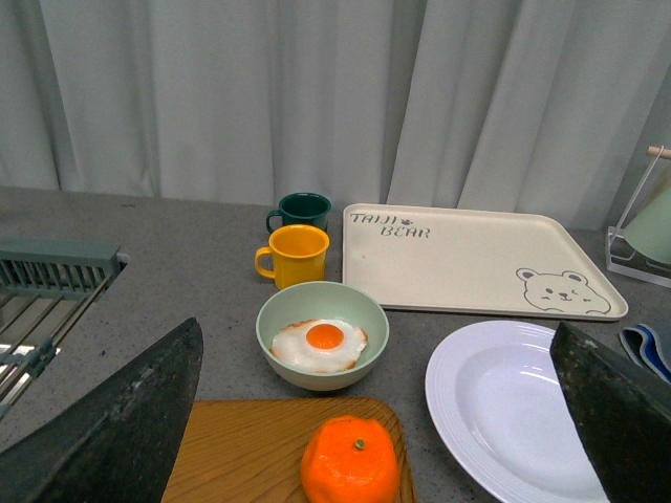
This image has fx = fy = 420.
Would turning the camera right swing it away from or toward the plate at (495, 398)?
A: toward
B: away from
A

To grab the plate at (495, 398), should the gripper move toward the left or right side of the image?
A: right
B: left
A

